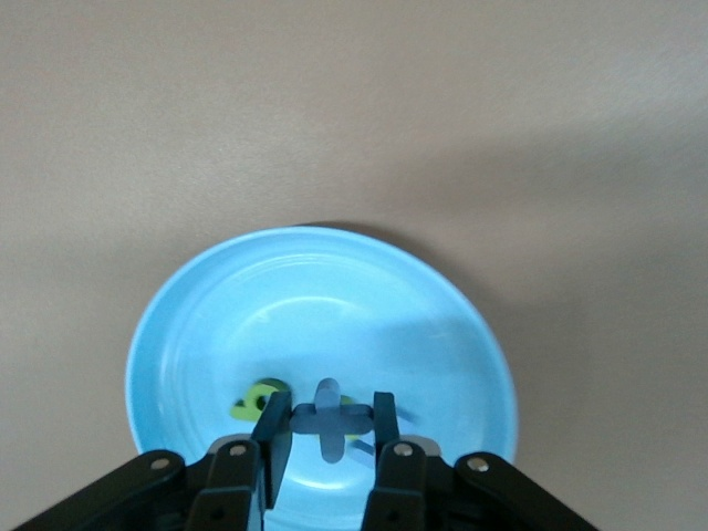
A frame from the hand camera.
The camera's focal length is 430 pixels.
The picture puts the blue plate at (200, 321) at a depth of 233mm.
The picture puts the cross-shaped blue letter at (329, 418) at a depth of 148mm.
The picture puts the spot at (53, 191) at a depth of 235mm.
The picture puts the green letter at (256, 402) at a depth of 233mm.
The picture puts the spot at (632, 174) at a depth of 199mm.
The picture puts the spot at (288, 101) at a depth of 210mm.
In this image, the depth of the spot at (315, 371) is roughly 235mm.
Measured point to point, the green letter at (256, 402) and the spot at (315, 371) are 37mm apart.
